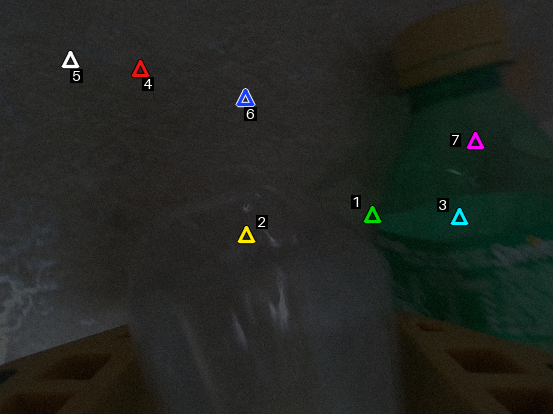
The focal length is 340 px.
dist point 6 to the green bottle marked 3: 2.7 inches.
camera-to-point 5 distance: 3.3 inches.
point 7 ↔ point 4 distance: 3.7 inches.
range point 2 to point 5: 2.6 inches.
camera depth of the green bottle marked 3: 3.6 inches.
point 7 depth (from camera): 3.7 inches.
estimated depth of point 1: 5.1 inches.
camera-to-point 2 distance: 4.2 inches.
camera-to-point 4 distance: 3.6 inches.
